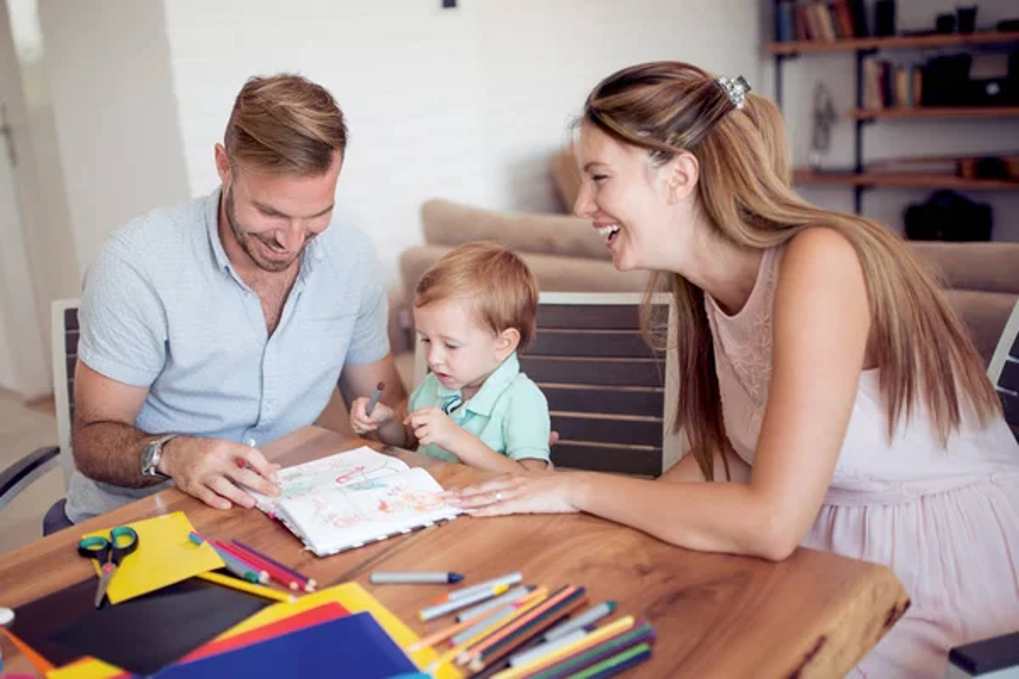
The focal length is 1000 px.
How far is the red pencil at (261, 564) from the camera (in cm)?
117.6
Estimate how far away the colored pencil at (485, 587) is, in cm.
109.9
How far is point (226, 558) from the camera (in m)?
1.179
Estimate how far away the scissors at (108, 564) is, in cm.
125.6
